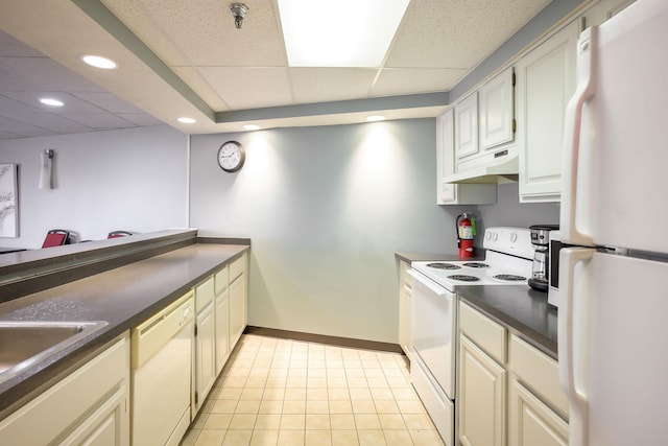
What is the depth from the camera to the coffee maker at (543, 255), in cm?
154.0
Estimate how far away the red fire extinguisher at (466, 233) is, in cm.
262.9
